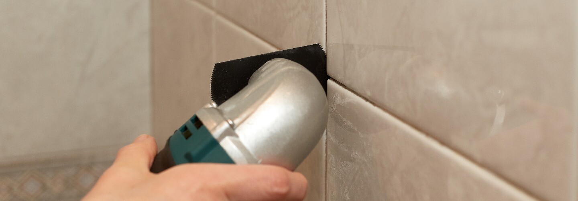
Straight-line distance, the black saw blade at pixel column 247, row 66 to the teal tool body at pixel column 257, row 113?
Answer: 11.2 centimeters
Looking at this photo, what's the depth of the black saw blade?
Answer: 58.8 centimeters
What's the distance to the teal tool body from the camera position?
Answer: 48.3 centimeters
